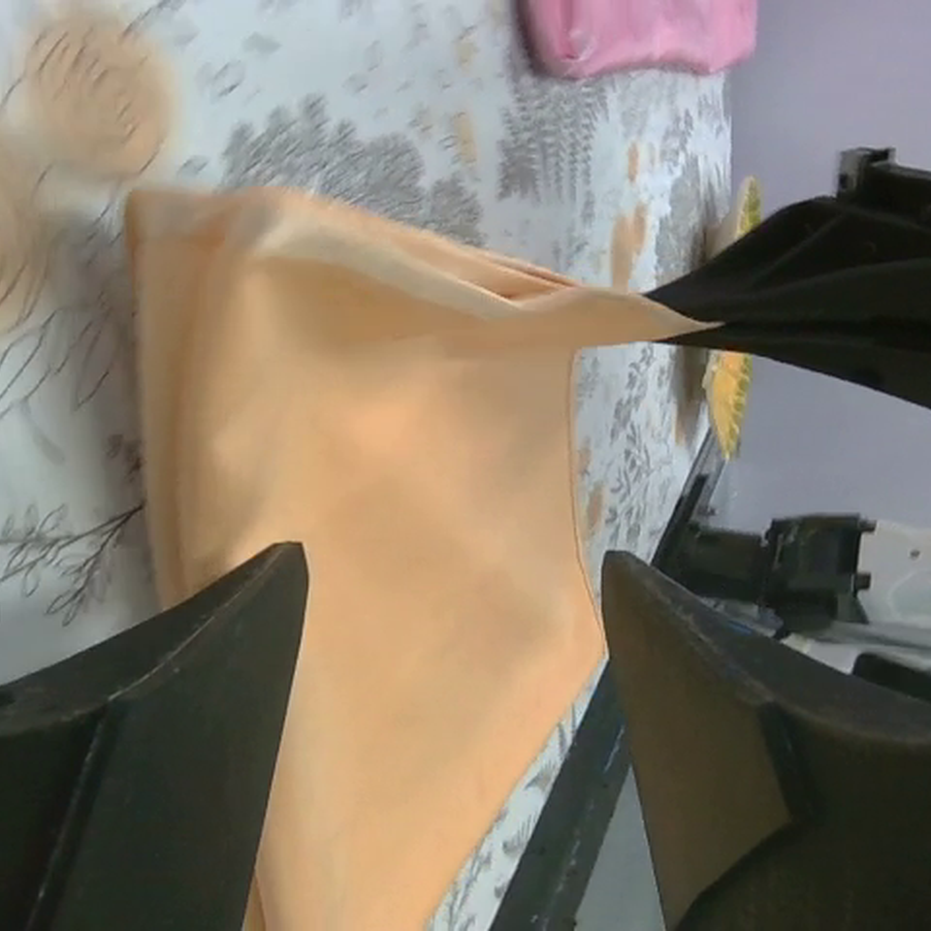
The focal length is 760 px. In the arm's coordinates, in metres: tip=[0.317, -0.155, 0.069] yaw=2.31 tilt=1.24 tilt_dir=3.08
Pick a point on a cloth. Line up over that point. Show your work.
Cloth: pixel (359, 377)
Going straight down, the gripper lands at: (261, 537)
Offset right in the image ≈ 0.043 m
Offset up in the image ≈ 0.035 m
Image right, in the arm's axes = (cos(yaw), sin(yaw)) = (cos(2.31), sin(2.31)) = (-0.674, 0.739)
Image up, in the arm's axes = (-sin(yaw), cos(yaw)) = (-0.739, -0.674)
Move = offset right × image right + offset up × image up = 0.043 × (-0.674, 0.739) + 0.035 × (-0.739, -0.674) = (-0.055, 0.008) m
Target = tip + move = (0.317, -0.155) + (-0.055, 0.008) = (0.262, -0.147) m
Distance to move = √((-0.055)² + 0.008²) = 0.056 m
Lined up to begin with (within 0.02 m)? 0.056 ≥ 0.02, so no
